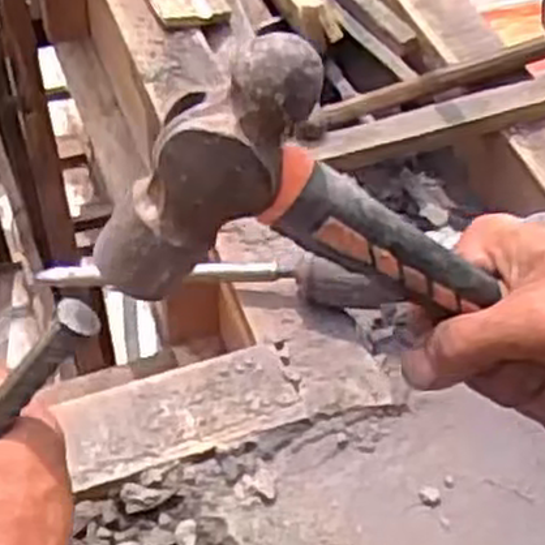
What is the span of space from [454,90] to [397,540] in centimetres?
39.1

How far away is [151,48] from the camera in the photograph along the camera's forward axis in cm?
87.5

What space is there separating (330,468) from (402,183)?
0.372 meters

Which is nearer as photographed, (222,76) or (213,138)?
(213,138)

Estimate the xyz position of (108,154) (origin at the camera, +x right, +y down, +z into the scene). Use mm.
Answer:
(-217, -159, 1316)

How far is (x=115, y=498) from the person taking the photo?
614 millimetres

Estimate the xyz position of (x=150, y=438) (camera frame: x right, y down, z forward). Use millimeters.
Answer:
(-76, 104, 632)

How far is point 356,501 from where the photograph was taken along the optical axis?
24.63 inches

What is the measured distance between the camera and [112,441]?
630 mm

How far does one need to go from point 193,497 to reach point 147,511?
28mm

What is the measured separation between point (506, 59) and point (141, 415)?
0.462 m

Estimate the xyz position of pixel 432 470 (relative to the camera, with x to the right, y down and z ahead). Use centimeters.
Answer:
(10.5, 12.9, 63.9)

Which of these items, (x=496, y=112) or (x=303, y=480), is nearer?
(x=303, y=480)

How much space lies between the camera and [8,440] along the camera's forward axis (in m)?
0.392

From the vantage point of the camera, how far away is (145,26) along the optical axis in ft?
2.940

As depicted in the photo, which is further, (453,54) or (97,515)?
(453,54)

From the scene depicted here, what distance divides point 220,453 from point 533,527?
0.204 meters

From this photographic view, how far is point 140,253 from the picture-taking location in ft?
1.226

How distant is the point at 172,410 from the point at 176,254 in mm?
289

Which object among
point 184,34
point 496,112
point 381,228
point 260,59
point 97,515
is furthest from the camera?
point 184,34

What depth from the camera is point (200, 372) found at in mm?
662

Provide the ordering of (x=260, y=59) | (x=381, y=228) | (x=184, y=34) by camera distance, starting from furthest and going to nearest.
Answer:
1. (x=184, y=34)
2. (x=381, y=228)
3. (x=260, y=59)

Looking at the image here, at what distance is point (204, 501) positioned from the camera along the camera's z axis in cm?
61.8
